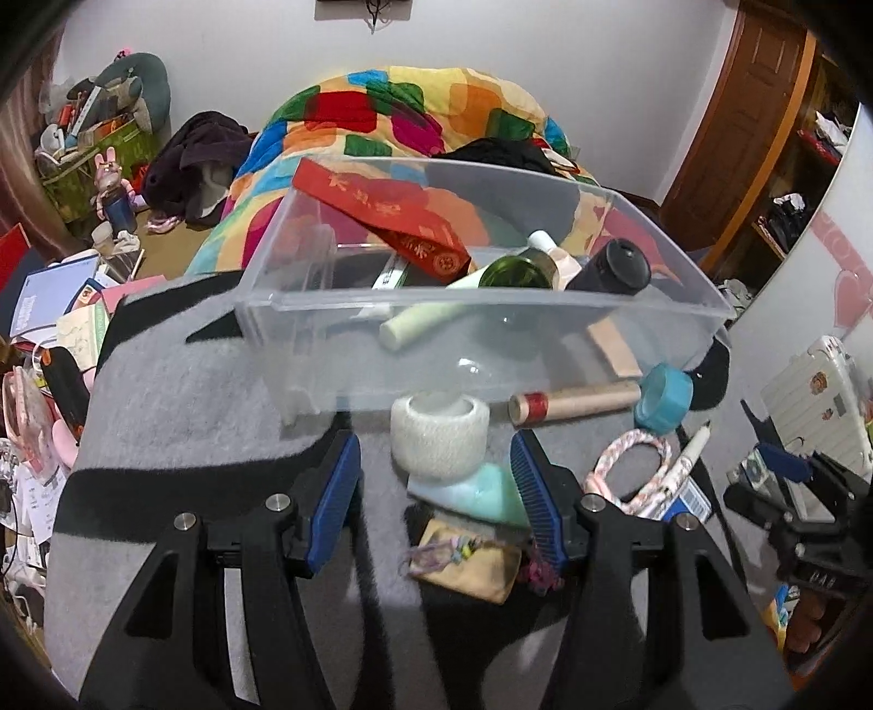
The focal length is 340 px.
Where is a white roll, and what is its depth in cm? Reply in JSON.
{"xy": [437, 430], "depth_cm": 11.8}
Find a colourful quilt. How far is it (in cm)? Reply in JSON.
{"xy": [398, 112], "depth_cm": 60.7}
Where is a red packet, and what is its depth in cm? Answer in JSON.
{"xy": [392, 208], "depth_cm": 21.1}
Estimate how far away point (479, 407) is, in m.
0.129
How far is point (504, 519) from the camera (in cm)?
12.2
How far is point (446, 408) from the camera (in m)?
0.130
